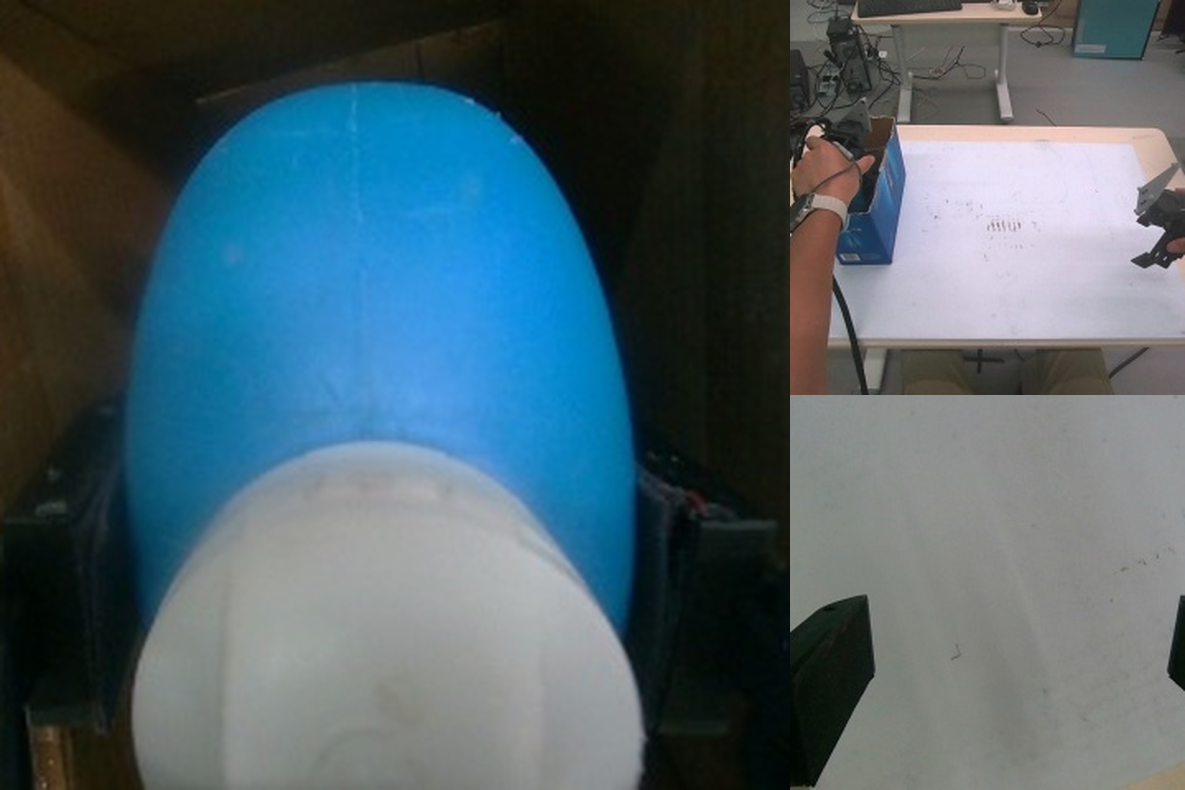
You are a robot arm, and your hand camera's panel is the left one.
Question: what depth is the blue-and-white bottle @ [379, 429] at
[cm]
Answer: Around 7.0 centimeters

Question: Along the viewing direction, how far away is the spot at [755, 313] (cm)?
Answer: Around 8.7 centimeters

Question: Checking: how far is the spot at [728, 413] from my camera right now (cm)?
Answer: Around 7.9 centimeters

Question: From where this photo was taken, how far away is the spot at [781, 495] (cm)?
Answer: Around 7.2 centimeters

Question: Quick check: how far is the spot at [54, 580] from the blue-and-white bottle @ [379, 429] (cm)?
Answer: Around 3.5 centimeters

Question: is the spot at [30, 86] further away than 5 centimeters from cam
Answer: Yes

